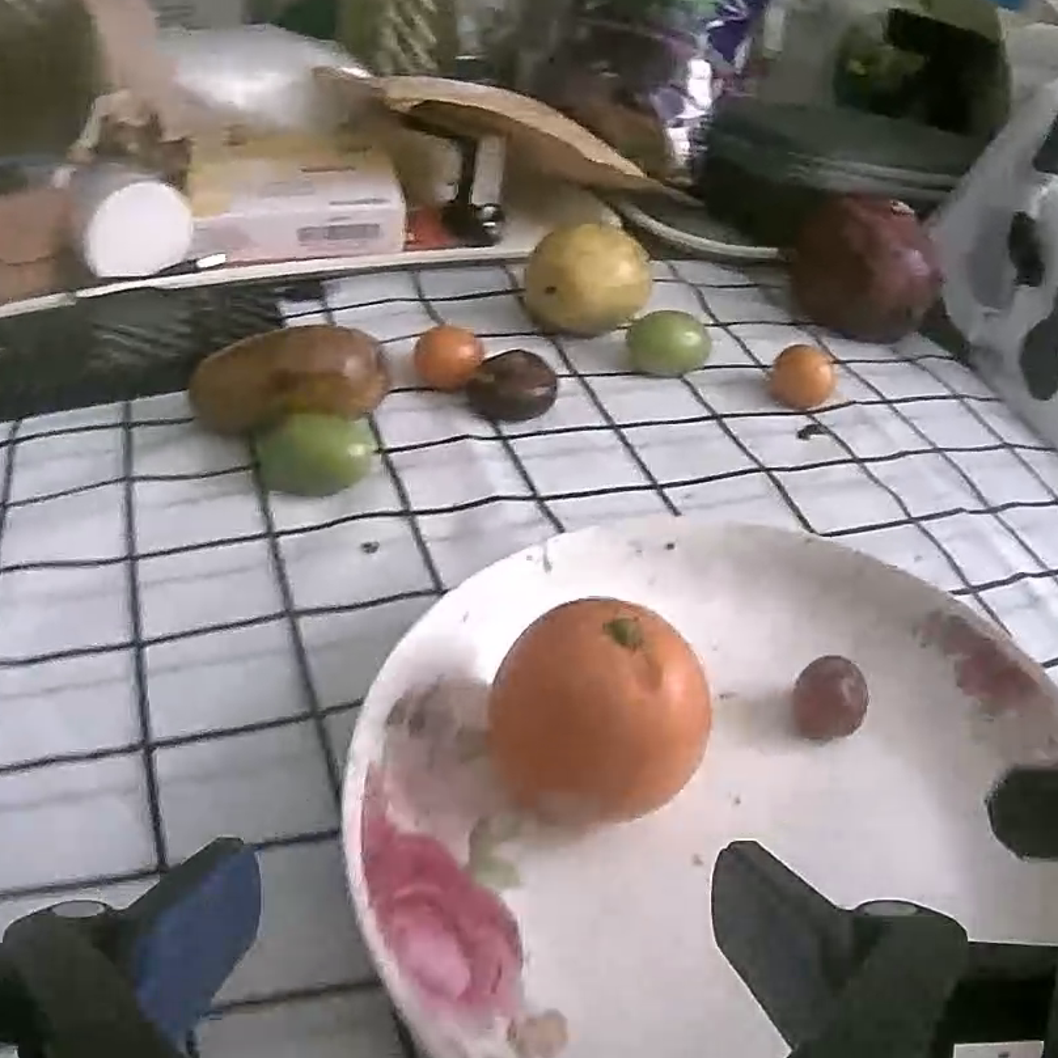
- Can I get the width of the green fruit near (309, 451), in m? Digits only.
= 0.027
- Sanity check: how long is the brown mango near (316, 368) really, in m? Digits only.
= 0.072
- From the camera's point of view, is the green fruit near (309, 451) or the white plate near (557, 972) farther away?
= green fruit
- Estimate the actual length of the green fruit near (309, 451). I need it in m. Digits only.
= 0.040
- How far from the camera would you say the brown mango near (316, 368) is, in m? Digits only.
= 0.323
